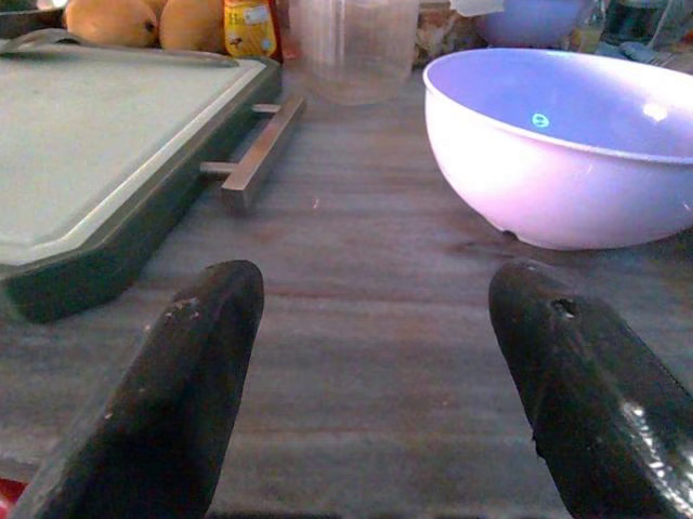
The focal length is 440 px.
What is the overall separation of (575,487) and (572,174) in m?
0.119

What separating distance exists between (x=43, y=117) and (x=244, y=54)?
0.204m

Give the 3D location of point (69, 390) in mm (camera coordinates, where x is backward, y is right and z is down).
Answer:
(-129, -84, 39)

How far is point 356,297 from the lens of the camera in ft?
0.542

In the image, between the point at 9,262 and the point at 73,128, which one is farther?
the point at 73,128

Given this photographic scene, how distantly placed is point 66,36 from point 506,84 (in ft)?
1.229

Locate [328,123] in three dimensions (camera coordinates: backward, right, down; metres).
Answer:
(-0.303, -0.015, -0.095)

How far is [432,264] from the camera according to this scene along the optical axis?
7.23 inches

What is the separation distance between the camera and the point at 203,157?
222mm

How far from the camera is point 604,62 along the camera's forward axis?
0.241m

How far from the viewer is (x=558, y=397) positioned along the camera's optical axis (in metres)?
0.067

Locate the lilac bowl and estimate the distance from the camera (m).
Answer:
(564, 146), 0.147 m

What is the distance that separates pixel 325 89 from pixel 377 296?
24.3cm

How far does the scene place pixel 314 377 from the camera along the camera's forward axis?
5.35 inches

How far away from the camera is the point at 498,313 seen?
9.4 centimetres

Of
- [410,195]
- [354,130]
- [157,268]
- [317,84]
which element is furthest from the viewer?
[317,84]

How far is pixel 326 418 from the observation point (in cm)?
12.6

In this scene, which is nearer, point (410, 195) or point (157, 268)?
point (157, 268)
